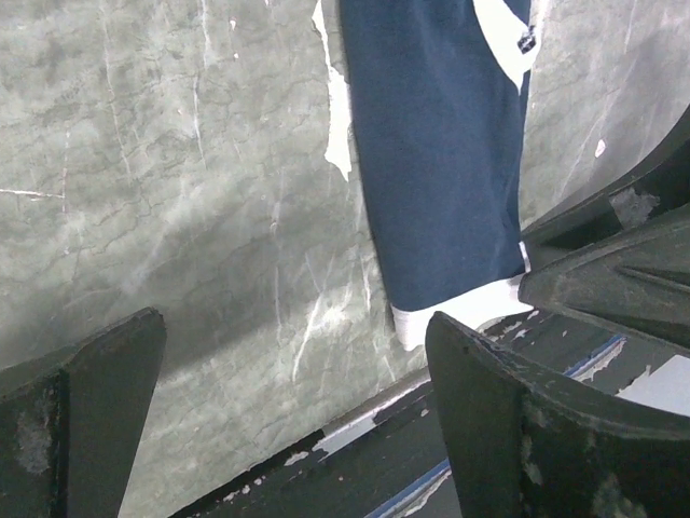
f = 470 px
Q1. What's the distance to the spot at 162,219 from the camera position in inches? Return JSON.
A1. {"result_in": 5.6}

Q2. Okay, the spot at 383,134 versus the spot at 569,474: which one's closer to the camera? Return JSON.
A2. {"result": "spot at 569,474"}

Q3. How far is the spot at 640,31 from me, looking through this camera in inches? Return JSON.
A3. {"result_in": 10.5}

